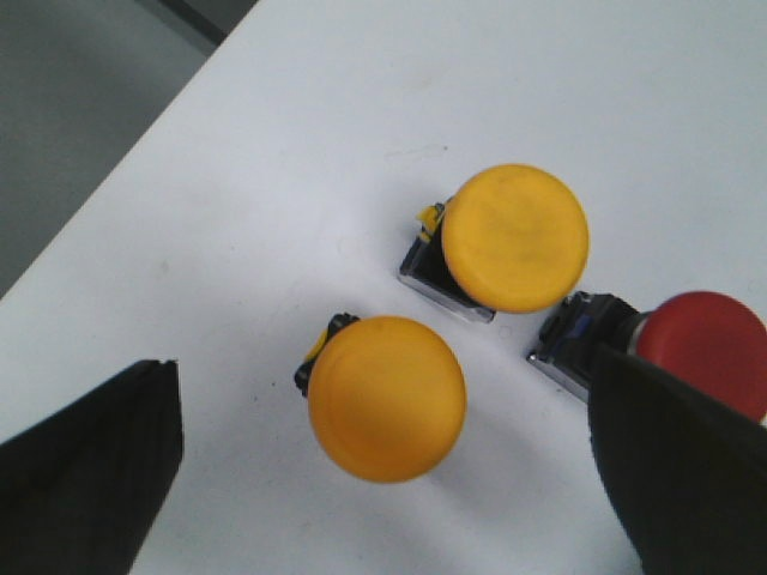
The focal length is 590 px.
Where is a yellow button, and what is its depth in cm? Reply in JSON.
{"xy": [387, 389], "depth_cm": 14.1}
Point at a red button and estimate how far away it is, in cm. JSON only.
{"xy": [701, 336], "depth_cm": 15.4}
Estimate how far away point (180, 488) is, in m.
0.203
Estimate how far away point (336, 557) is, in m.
0.207
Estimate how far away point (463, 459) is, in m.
0.217
